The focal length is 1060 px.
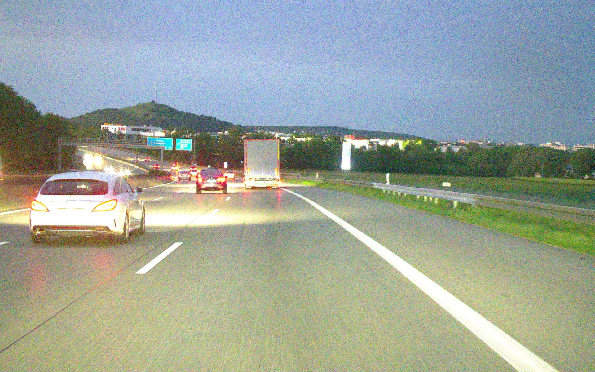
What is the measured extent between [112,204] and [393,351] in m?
11.0

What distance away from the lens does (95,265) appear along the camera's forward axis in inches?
643

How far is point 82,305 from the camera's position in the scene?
38.2 ft

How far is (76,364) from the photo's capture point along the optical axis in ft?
26.9

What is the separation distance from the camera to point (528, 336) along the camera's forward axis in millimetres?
9791

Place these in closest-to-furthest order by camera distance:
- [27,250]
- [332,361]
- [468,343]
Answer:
1. [332,361]
2. [468,343]
3. [27,250]

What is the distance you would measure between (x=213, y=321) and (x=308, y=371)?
270 cm

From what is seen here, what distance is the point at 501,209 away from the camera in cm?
2994

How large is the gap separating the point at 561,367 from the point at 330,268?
314 inches

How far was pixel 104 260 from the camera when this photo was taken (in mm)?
16956

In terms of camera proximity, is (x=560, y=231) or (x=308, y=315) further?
(x=560, y=231)

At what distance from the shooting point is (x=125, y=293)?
41.8 feet

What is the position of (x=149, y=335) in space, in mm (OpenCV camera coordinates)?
(-1340, 1393, 9744)

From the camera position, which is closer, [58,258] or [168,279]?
[168,279]

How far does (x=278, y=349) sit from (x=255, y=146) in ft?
225

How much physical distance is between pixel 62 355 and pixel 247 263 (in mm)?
8333

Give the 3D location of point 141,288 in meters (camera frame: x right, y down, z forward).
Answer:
(-1.93, 1.32, 13.23)

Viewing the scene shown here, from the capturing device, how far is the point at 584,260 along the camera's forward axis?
1761 cm

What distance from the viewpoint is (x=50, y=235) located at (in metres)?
18.8

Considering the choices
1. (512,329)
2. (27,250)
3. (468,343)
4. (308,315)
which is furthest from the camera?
(27,250)

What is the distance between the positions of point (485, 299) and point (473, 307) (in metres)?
0.85

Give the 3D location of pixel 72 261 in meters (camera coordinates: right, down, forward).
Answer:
(-3.52, 1.25, 16.81)

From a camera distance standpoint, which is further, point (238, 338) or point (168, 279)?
point (168, 279)
